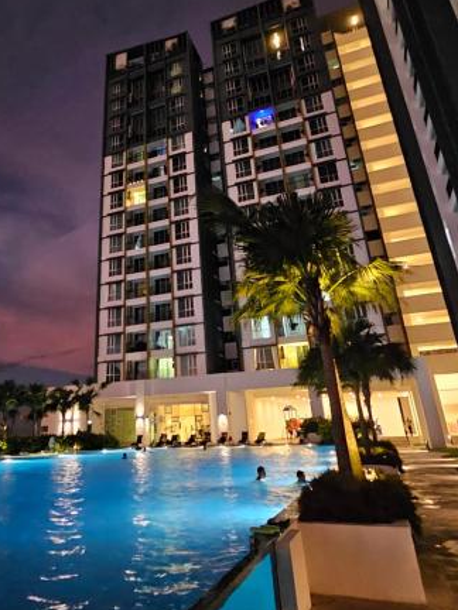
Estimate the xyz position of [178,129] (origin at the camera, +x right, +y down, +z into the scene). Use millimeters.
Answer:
(-6542, -22882, 58308)

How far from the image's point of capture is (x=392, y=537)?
6.74 metres

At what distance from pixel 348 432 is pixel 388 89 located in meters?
24.4

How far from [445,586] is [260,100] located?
5467 cm

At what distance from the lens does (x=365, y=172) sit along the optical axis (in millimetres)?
49220

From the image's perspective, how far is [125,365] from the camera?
5176cm

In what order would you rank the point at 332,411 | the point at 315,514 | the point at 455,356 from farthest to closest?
the point at 455,356 → the point at 332,411 → the point at 315,514

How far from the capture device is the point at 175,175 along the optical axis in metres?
56.2

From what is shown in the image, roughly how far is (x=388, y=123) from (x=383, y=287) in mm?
42644

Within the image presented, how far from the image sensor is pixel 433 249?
2763 cm

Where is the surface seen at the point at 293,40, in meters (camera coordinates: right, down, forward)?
(7.75, -32.29, 54.91)

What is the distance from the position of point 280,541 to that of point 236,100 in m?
56.9

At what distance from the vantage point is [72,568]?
480 inches

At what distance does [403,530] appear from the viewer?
676 cm

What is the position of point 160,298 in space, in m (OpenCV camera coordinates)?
(-7.84, -1.00, 52.70)

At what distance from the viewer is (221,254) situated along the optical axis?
56.9m

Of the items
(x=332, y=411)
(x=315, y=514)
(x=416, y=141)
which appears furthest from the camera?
(x=416, y=141)

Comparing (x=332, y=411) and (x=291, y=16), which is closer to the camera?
(x=332, y=411)

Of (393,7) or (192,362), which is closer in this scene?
(393,7)

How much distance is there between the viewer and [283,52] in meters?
54.8

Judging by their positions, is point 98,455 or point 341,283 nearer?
point 341,283

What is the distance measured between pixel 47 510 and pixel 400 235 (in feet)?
129

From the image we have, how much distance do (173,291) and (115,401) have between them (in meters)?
13.0
